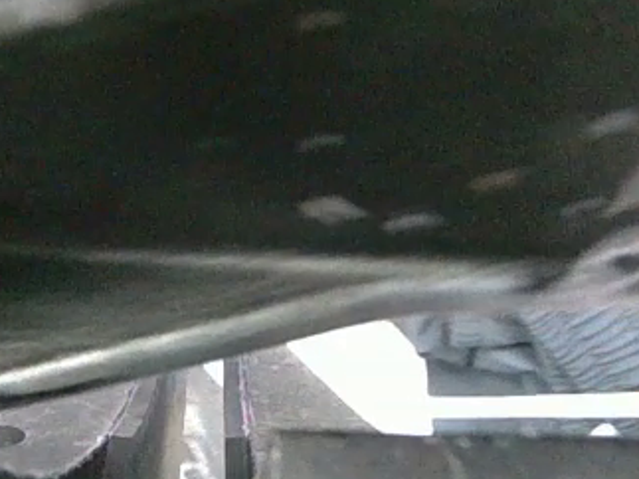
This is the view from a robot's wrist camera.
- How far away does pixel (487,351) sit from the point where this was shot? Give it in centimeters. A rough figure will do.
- 36 centimeters, roughly.
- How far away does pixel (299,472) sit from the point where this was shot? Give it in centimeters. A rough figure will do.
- 3 centimeters, roughly.
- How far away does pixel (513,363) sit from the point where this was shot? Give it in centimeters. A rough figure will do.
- 36 centimeters, roughly.
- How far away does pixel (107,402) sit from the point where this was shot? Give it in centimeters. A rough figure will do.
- 8 centimeters, roughly.
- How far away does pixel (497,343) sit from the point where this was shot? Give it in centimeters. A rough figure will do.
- 35 centimeters, roughly.
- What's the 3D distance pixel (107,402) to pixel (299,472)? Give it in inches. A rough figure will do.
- That's roughly 2 inches.
